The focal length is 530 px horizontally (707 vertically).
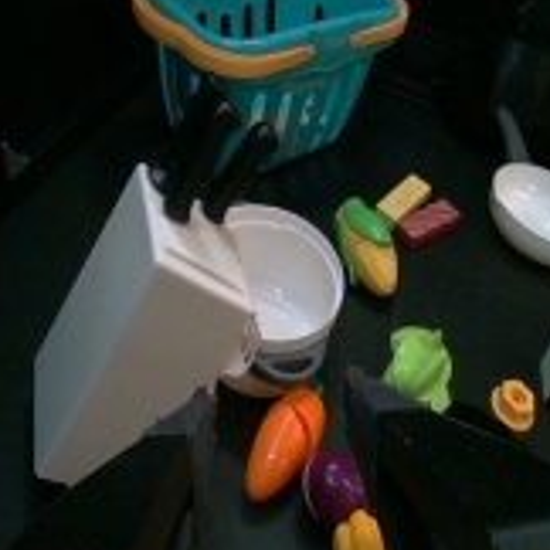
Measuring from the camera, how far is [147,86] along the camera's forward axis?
2.189ft

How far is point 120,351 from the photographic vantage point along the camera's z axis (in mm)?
284

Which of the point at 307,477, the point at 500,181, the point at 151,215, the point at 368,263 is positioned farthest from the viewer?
the point at 500,181

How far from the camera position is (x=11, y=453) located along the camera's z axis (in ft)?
1.142

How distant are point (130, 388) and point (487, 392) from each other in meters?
0.298

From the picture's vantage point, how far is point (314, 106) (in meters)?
0.556

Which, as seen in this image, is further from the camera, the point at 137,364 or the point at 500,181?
the point at 500,181

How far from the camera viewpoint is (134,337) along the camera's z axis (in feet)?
0.925

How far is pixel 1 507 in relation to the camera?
324 millimetres

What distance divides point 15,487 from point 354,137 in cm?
48.2

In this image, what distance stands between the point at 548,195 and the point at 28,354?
56.4 centimetres

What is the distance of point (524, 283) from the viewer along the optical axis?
541 mm

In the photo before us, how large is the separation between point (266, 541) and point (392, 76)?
588 millimetres

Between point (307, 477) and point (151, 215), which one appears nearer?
point (151, 215)

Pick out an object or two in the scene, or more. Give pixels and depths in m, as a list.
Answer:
- knife block [140, 307]: 0.274 m

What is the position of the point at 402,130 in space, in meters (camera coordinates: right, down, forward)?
(0.164, -0.139, 0.696)

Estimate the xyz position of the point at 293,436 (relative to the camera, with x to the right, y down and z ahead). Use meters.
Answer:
(0.012, 0.082, 0.354)

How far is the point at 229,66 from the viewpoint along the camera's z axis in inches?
17.49
